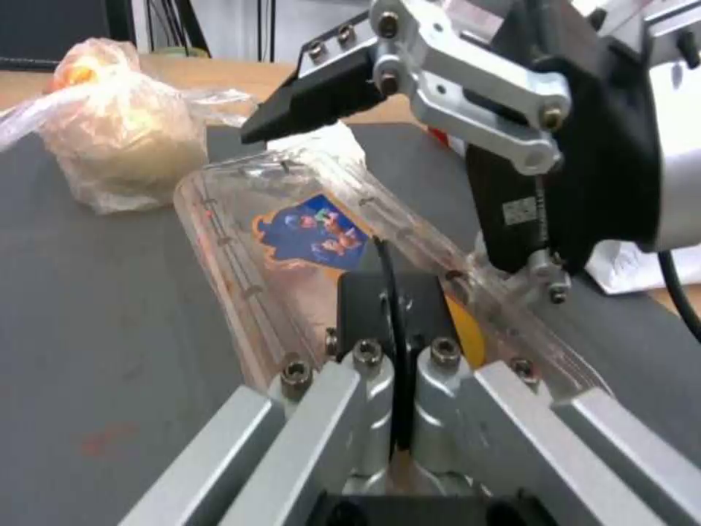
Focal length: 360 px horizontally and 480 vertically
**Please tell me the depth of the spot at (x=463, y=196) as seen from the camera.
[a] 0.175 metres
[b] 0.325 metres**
b

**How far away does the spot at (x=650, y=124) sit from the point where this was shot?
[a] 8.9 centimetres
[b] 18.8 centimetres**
a

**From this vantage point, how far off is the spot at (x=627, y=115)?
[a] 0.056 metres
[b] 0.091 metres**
b

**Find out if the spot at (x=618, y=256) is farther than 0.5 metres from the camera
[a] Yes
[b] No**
b

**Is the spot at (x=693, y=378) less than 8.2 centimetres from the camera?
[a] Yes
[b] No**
b

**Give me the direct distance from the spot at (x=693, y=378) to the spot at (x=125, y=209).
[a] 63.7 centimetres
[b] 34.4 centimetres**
b

